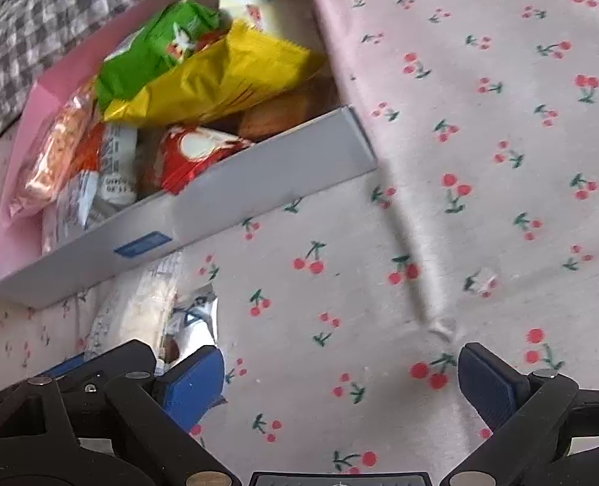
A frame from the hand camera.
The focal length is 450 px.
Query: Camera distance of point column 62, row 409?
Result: 7 cm from the camera.
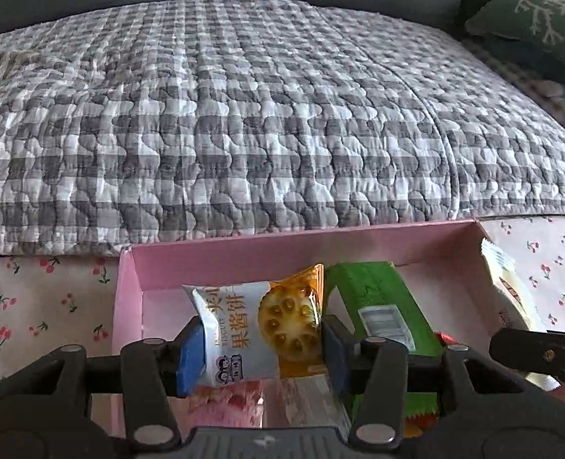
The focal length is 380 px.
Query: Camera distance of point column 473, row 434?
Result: 5 cm from the camera.
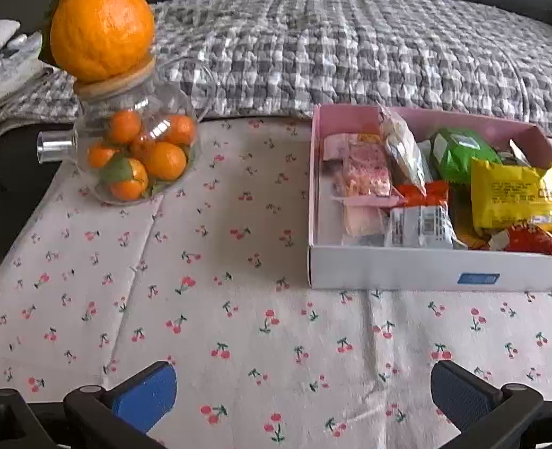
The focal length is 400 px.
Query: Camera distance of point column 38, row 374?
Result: 25 cm from the camera.
